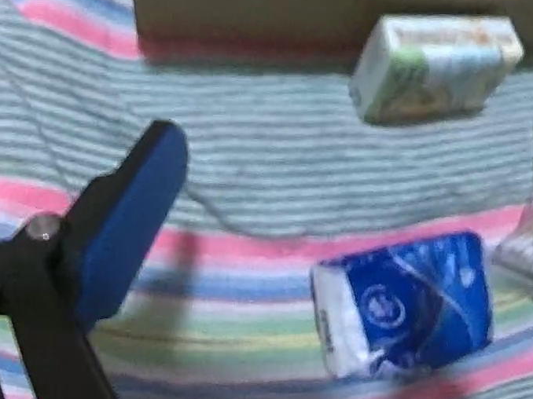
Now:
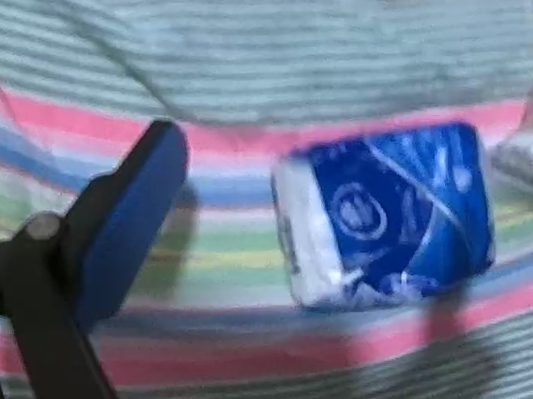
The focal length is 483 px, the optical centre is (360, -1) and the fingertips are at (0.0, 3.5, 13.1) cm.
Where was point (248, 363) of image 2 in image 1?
out of view
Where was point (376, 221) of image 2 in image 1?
[396, 313]
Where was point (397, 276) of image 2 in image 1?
[412, 354]
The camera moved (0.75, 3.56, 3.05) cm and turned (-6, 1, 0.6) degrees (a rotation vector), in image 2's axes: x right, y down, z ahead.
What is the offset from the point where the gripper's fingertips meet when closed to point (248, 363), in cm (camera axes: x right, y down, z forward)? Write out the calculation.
In image 1: out of view, so can't triangulate
Depth by eye ~ 11.7 cm
Right of the camera ~ -3.5 cm
Down from the camera ~ 11.5 cm
Offset = (right, down, depth) - fingertips = (-3.5, 11.5, 11.7) - (0.0, 3.5, 13.1) = (-3.5, 8.0, -1.4) cm
Between the fingers? no
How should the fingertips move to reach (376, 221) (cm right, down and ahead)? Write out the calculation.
In image 1: (396, 313)
Lens distortion: too large to triangulate
Depth by eye ~ 14.4 cm
Right of the camera ~ 0.5 cm
Down from the camera ~ 7.2 cm
Offset = (right, down, depth) - fingertips = (0.5, 7.2, 14.4) - (0.0, 3.5, 13.1) = (0.5, 3.7, 1.3) cm
Between the fingers? no
